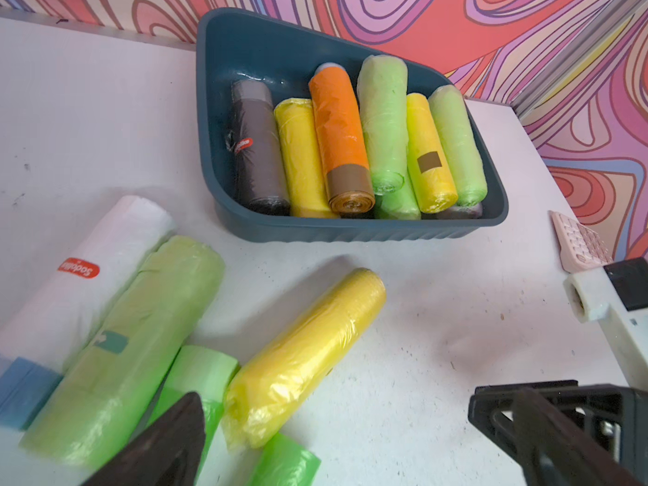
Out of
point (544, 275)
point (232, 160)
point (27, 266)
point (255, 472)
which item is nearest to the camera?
point (255, 472)

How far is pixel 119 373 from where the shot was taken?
199 mm

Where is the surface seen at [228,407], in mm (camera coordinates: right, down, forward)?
(-63, 103, 221)

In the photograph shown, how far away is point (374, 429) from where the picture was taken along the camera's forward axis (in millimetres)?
278

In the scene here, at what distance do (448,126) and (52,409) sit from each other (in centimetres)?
41.3

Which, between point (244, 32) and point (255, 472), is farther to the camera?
point (244, 32)

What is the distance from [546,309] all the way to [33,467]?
0.532m

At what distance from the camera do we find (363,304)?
27.5cm

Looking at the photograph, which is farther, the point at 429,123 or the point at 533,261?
the point at 533,261

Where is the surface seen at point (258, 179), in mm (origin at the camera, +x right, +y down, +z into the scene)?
(-59, -56, 299)

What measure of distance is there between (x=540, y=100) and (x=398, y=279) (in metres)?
0.601

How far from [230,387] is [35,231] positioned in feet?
0.616

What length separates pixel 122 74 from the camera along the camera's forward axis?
34.4cm

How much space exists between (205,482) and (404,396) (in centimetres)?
17.4

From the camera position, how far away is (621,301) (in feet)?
0.612

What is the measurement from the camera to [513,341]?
372 millimetres

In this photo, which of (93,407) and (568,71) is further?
(568,71)

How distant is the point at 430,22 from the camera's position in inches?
18.55

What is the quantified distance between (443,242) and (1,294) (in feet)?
1.358

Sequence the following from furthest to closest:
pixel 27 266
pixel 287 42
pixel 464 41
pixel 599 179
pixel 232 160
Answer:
pixel 599 179 → pixel 464 41 → pixel 287 42 → pixel 232 160 → pixel 27 266

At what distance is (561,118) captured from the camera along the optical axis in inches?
24.20

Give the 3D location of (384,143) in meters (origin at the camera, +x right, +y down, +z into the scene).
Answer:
(0.065, -0.098, 0.319)

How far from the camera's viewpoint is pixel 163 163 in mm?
318
